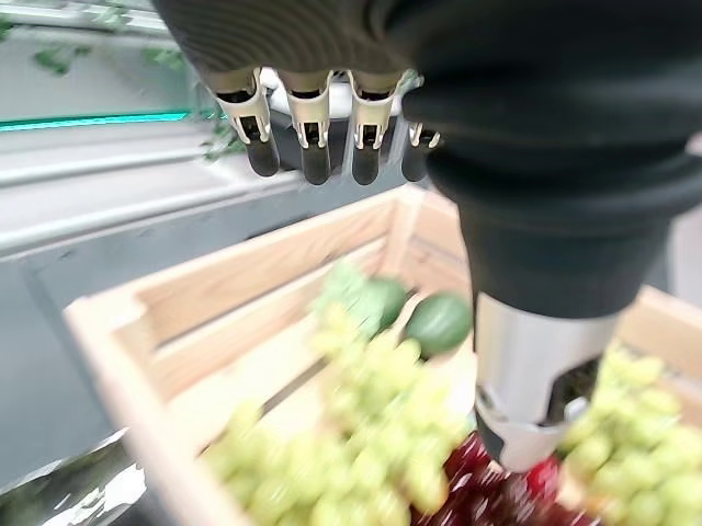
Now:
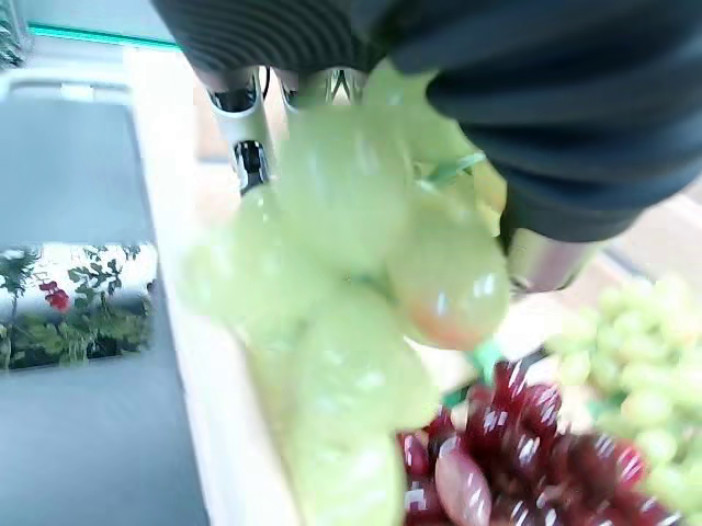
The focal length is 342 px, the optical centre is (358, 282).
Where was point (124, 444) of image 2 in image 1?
out of view
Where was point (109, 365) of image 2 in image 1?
out of view
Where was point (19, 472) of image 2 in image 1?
out of view
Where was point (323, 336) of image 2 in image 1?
out of view
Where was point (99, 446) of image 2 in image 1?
out of view
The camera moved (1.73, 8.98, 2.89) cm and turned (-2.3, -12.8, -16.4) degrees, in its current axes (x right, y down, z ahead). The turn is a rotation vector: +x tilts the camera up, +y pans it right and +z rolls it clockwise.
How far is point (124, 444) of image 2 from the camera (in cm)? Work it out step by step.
Match in image 1: out of view, so can't triangulate
Depth ≈ 19.5 cm
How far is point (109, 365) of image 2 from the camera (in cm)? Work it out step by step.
Match in image 1: out of view, so can't triangulate
Depth ≈ 21.9 cm
